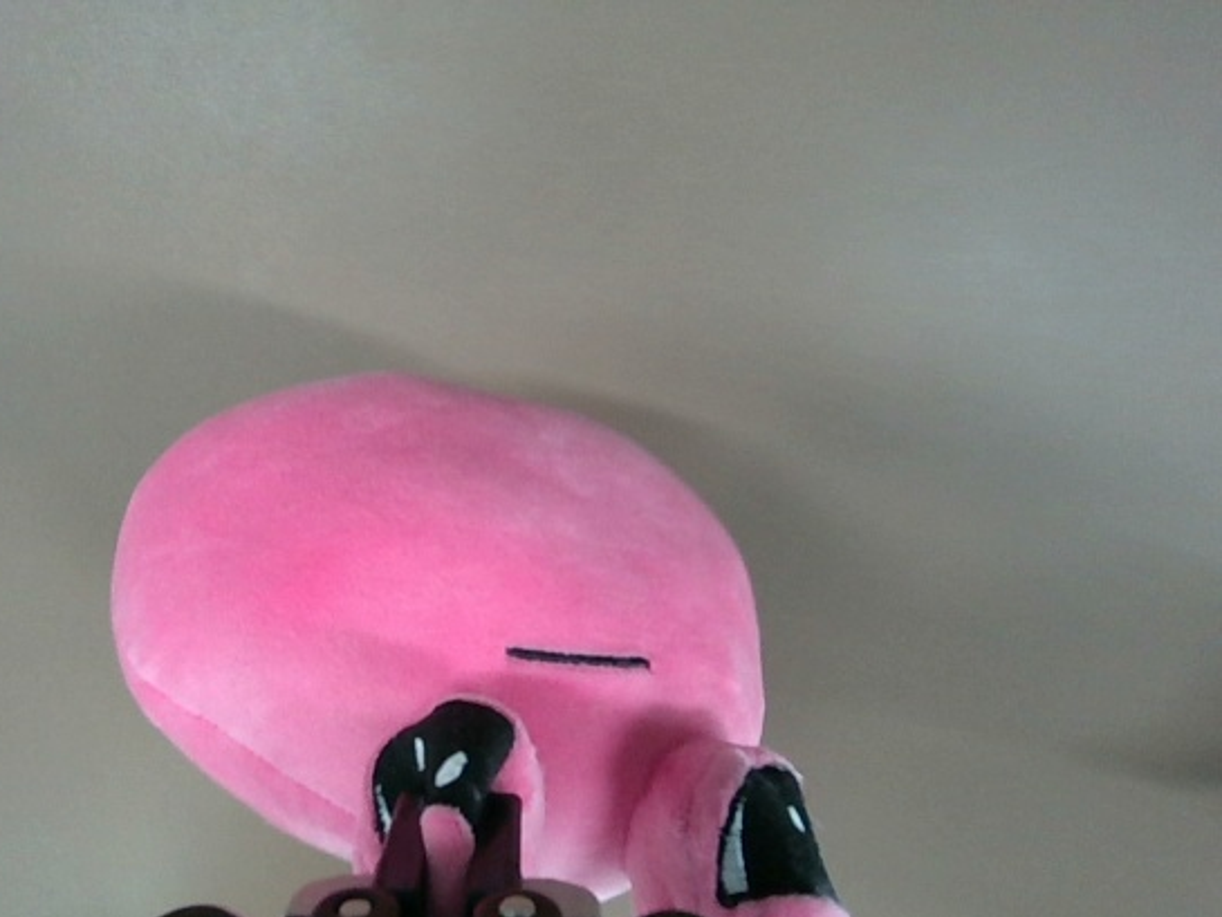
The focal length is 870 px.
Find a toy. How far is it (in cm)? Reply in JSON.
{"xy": [393, 584], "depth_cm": 18.5}
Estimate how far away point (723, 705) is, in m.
0.179
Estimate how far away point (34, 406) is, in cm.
40.0
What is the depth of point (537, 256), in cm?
37.3
